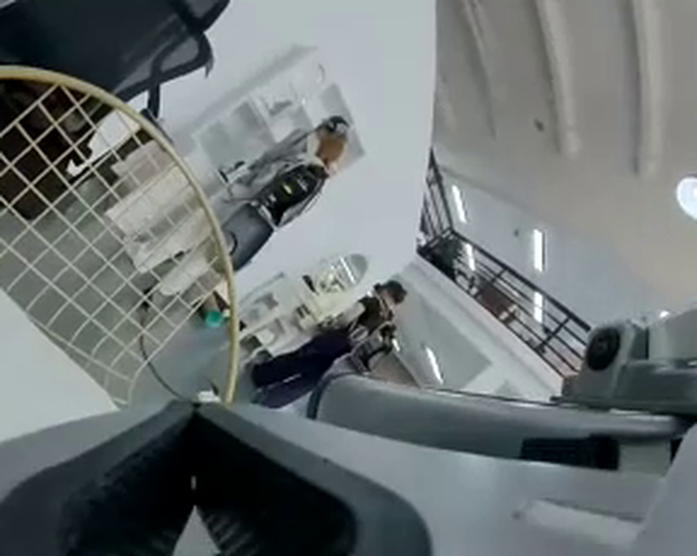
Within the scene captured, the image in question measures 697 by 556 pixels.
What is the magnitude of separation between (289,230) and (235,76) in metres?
1.41

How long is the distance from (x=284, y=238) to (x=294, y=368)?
3.818 feet

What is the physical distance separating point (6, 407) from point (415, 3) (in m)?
3.73

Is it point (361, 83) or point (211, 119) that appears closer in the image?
point (211, 119)

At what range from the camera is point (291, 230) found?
3.27 m

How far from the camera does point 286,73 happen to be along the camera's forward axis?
8.090 ft

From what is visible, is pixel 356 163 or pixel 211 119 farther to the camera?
pixel 356 163

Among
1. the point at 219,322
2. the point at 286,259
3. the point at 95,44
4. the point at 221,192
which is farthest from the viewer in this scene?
the point at 286,259

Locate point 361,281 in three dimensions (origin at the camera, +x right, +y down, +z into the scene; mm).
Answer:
(140, 38, 4047)

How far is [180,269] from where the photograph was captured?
2148 millimetres

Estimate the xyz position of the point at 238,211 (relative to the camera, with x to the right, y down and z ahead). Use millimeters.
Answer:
(-618, -386, 2046)

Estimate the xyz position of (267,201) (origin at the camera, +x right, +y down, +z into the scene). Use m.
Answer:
(-0.454, -0.445, 2.096)

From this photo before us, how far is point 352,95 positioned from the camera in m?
2.92

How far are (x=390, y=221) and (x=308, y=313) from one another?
4.121ft

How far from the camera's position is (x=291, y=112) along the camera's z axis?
262.8cm

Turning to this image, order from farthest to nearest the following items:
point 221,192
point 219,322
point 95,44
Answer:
point 219,322
point 221,192
point 95,44

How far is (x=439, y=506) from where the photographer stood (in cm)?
7.7

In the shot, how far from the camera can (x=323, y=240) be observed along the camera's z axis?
3509mm

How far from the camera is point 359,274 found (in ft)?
13.10

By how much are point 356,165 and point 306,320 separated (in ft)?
4.76

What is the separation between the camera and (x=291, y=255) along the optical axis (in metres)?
3.41

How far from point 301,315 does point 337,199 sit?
1095 millimetres
